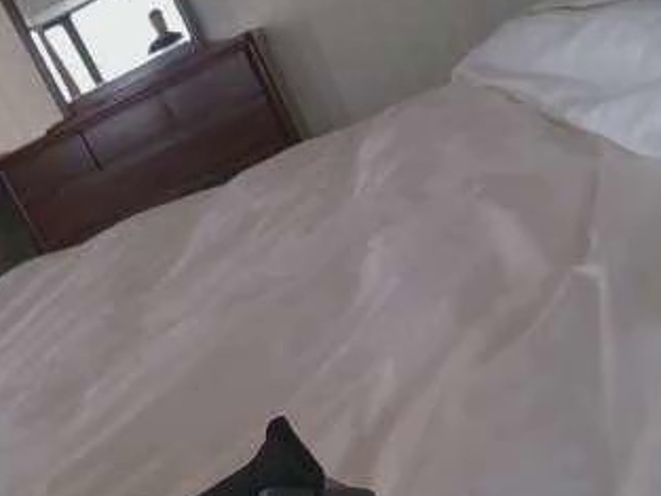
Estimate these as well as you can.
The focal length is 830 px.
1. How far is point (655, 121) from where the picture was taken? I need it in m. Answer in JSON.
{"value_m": 0.70}
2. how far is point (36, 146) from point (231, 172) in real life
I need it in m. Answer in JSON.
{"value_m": 0.75}
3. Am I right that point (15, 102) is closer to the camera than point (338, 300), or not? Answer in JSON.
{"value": false}
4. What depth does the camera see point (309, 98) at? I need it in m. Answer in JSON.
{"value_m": 3.55}
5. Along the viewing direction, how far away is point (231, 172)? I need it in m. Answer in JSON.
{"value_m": 3.17}
